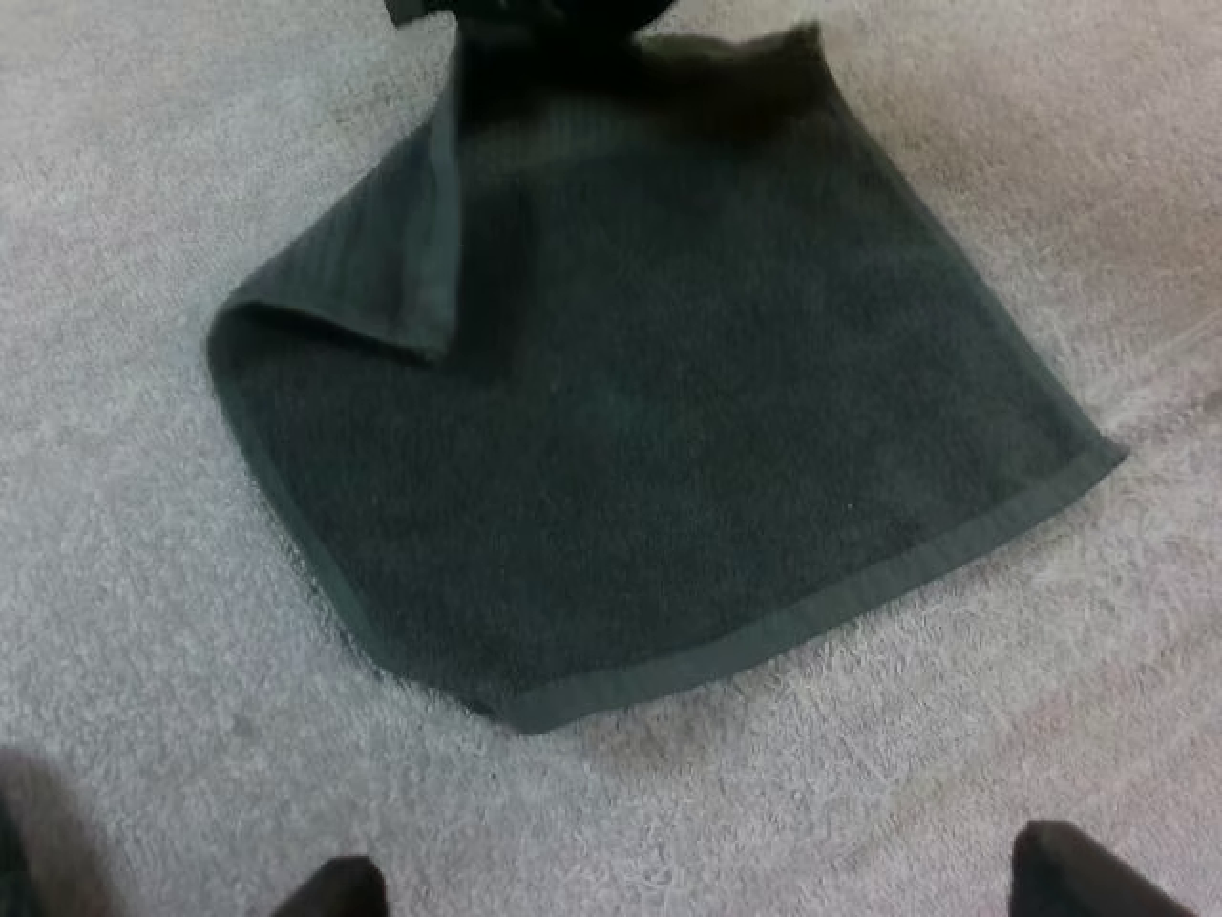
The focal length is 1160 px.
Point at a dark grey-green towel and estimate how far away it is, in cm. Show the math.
Position in the image: (631, 386)
Opposite edges: (327, 593), (900, 176)
Apparent size = sqrt((900 - 327)^2 + (593 - 176)^2) = 709 px
Actual size: about 27.6 cm
Depth = focal length * actual size / apparent size = 1160 * 27.6 / 709 = 45.2 cm
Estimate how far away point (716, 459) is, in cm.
42.9
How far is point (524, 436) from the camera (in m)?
0.424
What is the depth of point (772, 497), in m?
0.427
